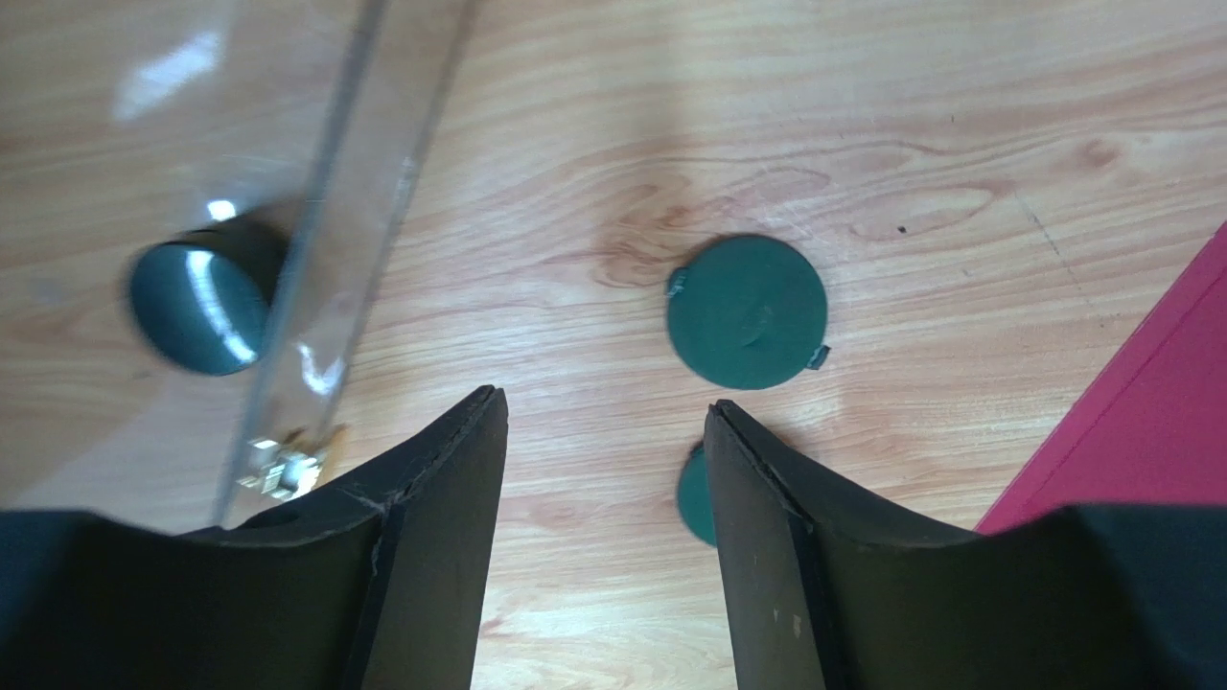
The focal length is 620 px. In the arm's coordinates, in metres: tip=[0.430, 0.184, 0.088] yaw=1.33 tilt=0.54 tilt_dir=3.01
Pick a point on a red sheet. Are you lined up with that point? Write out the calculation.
Red sheet: at (1135, 447)
Where the gripper would land: (620, 319)
Error right in the image ~ 0.188 m
Error up in the image ~ -0.047 m
Image right, in the arm's axes = (cos(yaw), sin(yaw)) = (cos(1.33), sin(1.33)) = (0.238, 0.971)
Image up, in the arm's axes = (-sin(yaw), cos(yaw)) = (-0.971, 0.238)
Move = error right * image right + error up * image up = 0.188 * (0.238, 0.971) + (-0.047) * (-0.971, 0.238) = (0.090, 0.171) m
Target = tip + move = (0.430, 0.184) + (0.090, 0.171) = (0.520, 0.355) m
Distance to move = sqrt(0.090**2 + 0.171**2) = 0.193 m
Lined up (within 0.02 m)? 0.193 >= 0.02, so no
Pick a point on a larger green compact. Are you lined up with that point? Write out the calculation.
Larger green compact: at (748, 295)
Where the gripper would land: (620, 319)
Error right in the image ~ 0.044 m
Error up in the image ~ 0.011 m
Image right, in the arm's axes = (cos(yaw), sin(yaw)) = (cos(1.33), sin(1.33)) = (0.238, 0.971)
Image up, in the arm's axes = (-sin(yaw), cos(yaw)) = (-0.971, 0.238)
Move = error right * image right + error up * image up = 0.044 * (0.238, 0.971) + 0.011 * (-0.971, 0.238) = (0.000, 0.045) m
Target = tip + move = (0.430, 0.184) + (0.000, 0.045) = (0.430, 0.229) m
Distance to move = sqrt(0.000**2 + 0.045**2) = 0.045 m
Lined up (within 0.02 m)? 0.045 >= 0.02, so no
